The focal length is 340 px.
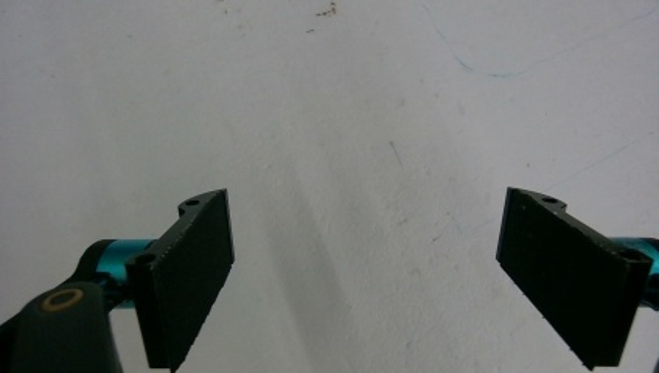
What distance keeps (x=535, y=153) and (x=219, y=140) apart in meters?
0.186

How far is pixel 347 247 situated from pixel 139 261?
0.417 ft

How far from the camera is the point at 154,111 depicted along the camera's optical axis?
0.186m

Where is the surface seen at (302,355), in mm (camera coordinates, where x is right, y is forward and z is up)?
(-13, 169, -85)

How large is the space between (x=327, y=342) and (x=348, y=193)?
0.078 meters

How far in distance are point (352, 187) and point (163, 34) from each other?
0.141 m

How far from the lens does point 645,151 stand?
211 mm

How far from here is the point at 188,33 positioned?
0.197 metres

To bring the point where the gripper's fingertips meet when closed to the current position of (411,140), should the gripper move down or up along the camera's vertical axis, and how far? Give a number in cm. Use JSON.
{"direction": "up", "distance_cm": 3.3}

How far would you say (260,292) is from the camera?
0.173 m

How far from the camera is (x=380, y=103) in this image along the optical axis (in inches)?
7.86

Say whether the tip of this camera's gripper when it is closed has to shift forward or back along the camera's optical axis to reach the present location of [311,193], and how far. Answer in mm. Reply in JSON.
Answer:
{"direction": "forward", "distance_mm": 73}

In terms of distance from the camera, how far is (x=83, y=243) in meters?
0.170

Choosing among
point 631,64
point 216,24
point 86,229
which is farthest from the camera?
point 631,64

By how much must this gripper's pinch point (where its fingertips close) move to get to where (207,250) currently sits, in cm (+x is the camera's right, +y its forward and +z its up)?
(-4.0, -2.7, -1.0)

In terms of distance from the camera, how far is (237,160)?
185mm

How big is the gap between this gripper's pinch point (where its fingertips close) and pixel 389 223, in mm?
79

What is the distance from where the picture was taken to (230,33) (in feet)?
0.655

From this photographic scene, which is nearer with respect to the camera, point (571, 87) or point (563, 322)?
point (563, 322)

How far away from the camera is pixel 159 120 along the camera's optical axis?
0.186 m

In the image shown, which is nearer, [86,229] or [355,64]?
[86,229]

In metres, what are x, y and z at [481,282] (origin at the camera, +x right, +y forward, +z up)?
(0.083, 0.185, -0.053)

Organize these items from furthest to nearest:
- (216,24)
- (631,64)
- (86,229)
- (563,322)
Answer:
(631,64) > (216,24) > (86,229) > (563,322)

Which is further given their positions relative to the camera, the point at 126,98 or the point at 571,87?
the point at 571,87

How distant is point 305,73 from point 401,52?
6.2cm

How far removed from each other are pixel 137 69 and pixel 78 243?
0.325 ft

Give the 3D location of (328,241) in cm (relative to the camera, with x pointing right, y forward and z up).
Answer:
(0.0, 18.1, -3.0)
